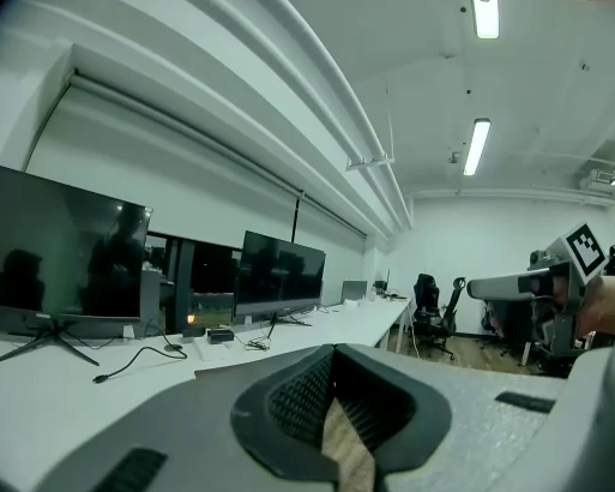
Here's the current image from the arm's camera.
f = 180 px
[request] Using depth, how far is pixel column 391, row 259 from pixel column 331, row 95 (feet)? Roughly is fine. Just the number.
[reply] 10
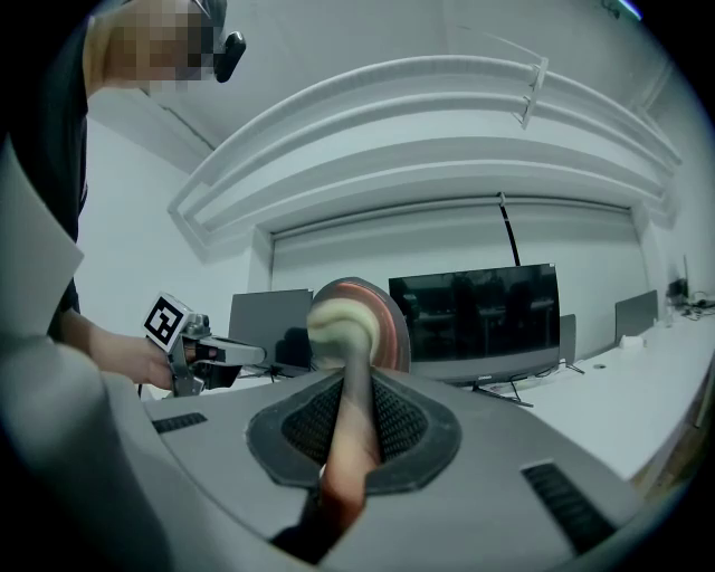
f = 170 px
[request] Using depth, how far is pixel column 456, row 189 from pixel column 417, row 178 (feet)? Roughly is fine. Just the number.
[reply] 1
